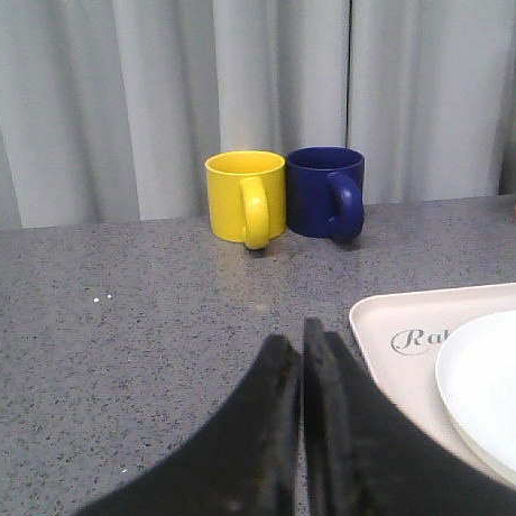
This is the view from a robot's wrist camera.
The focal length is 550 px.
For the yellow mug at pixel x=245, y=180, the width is 8.4 cm.
